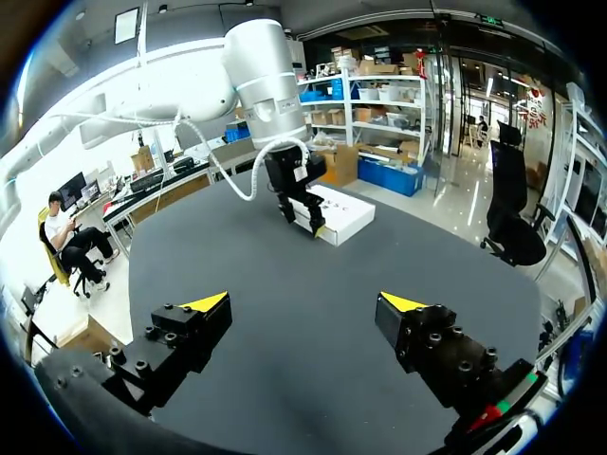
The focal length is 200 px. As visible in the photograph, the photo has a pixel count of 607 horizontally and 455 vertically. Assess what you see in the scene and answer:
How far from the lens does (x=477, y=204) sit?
1810 mm

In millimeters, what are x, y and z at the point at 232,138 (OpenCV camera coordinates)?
(-887, -1082, 2140)

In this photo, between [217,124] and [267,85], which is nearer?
[267,85]

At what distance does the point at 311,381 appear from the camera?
0.201 meters

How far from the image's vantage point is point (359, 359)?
0.715 feet

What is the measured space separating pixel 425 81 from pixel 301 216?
2.403 m

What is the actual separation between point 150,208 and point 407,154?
2.907m

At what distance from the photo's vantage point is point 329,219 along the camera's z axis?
435 mm

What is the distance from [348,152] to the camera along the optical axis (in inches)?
89.81

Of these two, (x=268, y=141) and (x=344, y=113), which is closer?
(x=268, y=141)

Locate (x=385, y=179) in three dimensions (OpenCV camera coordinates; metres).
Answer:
(0.964, -0.588, 2.243)

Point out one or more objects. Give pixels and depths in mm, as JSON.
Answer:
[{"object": "box", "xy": [343, 217], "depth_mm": 435}]

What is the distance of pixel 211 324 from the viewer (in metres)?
0.082

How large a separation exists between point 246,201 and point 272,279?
35.9 cm

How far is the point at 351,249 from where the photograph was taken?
15.74 inches

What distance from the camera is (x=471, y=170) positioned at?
2741 mm

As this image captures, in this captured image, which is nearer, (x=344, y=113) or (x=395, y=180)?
(x=395, y=180)

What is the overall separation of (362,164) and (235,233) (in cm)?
227.6
